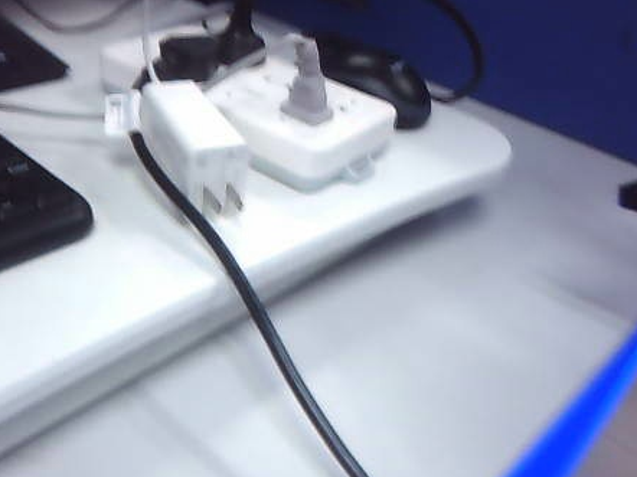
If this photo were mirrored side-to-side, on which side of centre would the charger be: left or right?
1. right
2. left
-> 1
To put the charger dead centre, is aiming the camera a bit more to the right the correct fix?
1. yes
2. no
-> 2
